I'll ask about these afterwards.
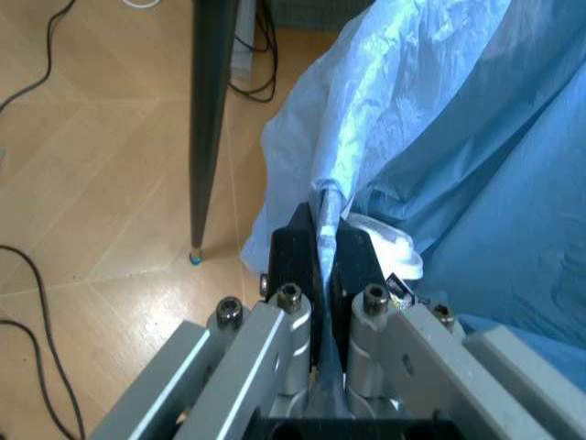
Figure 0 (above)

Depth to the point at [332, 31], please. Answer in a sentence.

I'd say 42.8 inches.

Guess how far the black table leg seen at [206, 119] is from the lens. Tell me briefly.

15.1 inches.

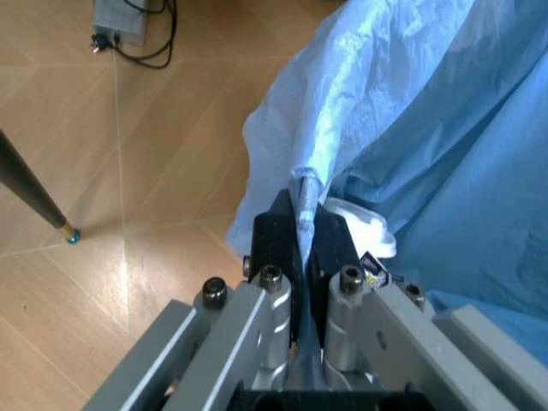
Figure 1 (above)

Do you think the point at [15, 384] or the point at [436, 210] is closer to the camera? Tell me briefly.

The point at [436, 210], it seems.

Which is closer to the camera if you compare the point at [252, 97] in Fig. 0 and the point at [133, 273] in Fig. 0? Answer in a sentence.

It's the point at [133, 273] in Fig. 0.

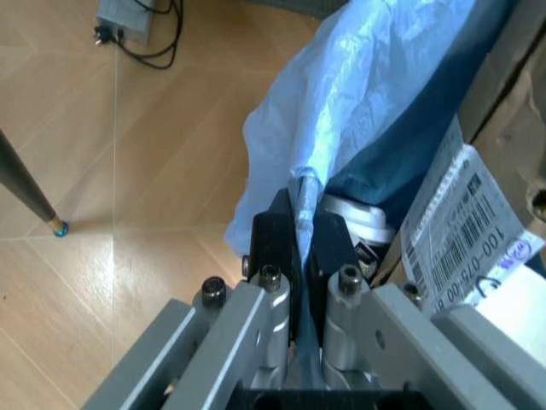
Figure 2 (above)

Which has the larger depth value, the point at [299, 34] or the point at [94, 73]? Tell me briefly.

The point at [299, 34], by depth.

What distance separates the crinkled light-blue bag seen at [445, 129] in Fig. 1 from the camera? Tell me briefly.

About 7.8 inches.

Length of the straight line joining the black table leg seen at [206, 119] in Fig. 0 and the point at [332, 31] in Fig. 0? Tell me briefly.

About 34.0 inches, straight-line.

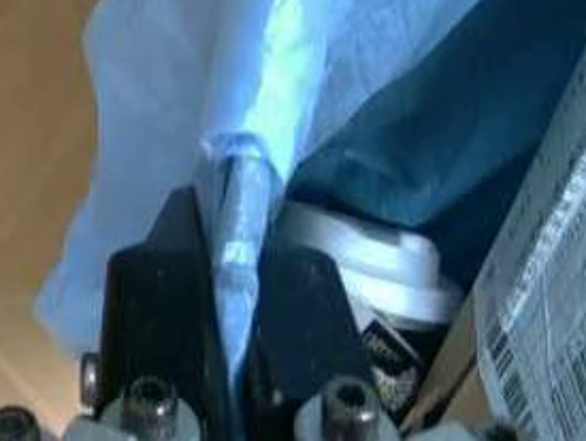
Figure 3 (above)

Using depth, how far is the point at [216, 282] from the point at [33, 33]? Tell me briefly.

Close to 32.4 inches.

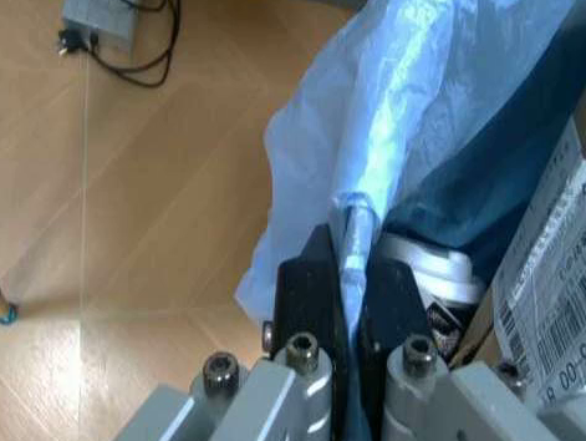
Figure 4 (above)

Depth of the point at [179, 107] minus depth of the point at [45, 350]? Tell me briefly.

By about 7.1 inches.

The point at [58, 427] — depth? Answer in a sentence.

The depth is 27.9 inches.

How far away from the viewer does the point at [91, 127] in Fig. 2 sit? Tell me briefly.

Looks like 30.0 inches.

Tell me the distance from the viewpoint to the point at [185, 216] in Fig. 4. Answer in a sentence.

It's 33.9 inches away.

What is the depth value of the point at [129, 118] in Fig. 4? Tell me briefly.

Maybe 34.6 inches.

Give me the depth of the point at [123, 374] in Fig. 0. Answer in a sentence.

Its depth is about 28.0 inches.

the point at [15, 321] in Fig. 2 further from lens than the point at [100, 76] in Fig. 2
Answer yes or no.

no

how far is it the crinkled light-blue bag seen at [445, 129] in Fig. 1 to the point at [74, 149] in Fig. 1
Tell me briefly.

Roughly 34.5 inches.

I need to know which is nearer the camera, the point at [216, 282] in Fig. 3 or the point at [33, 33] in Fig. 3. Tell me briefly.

Should be the point at [216, 282] in Fig. 3.

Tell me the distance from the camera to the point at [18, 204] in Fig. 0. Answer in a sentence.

It's roughly 28.8 inches from the lens.

